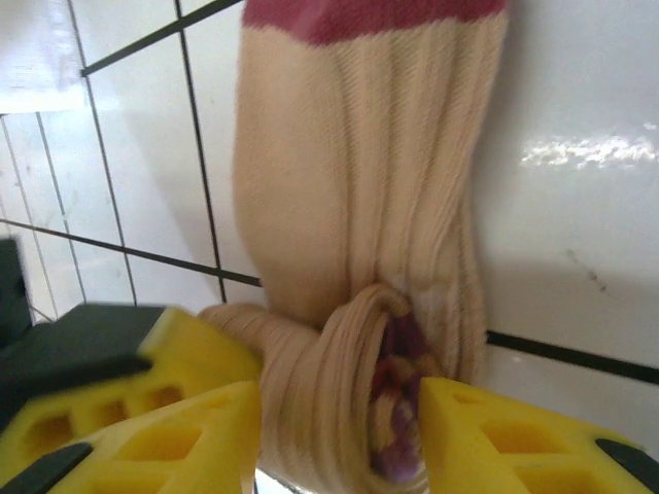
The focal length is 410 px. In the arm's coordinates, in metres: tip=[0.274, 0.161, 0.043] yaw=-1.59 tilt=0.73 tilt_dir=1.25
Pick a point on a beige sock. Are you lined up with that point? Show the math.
Beige sock: pixel (350, 185)
Where the gripper would land, going straight down: (344, 396)
Offset right in the image ≈ -0.012 m
Offset up in the image ≈ 0.046 m
Image right, in the arm's axes = (cos(yaw), sin(yaw)) = (cos(-1.59), sin(-1.59)) = (-0.019, -1.000)
Image up, in the arm's axes = (-sin(yaw), cos(yaw)) = (1.000, -0.019)
Move = offset right × image right + offset up × image up = -0.012 × (-0.019, -1.000) + 0.046 × (1.000, -0.019) = (0.046, 0.011) m
Goal = tip + move = (0.274, 0.161) + (0.046, 0.011) = (0.320, 0.172) m
Length of the move = √(0.046² + 0.011²) = 0.047 m
Lined up (within 0.02 m)? 0.047 ≥ 0.02, so no
